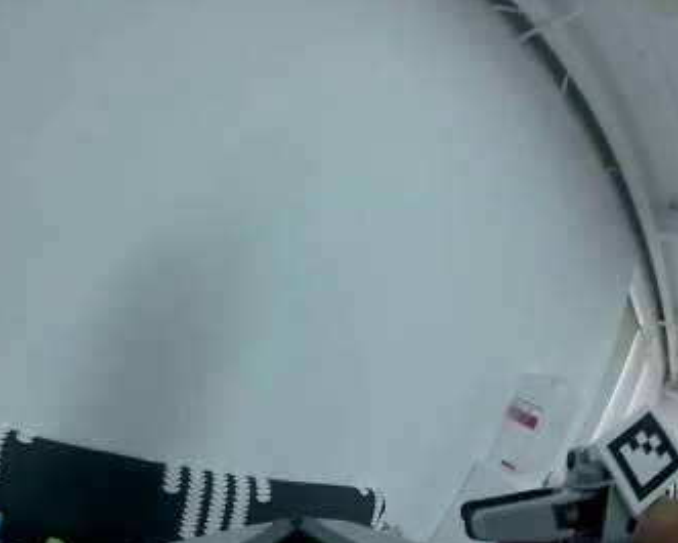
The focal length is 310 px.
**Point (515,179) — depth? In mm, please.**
1181mm

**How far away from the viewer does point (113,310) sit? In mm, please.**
586mm

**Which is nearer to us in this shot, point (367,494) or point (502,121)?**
point (367,494)

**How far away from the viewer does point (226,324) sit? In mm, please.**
703mm

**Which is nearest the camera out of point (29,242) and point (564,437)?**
point (29,242)

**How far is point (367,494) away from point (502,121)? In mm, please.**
1462mm

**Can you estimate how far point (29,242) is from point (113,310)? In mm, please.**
251mm

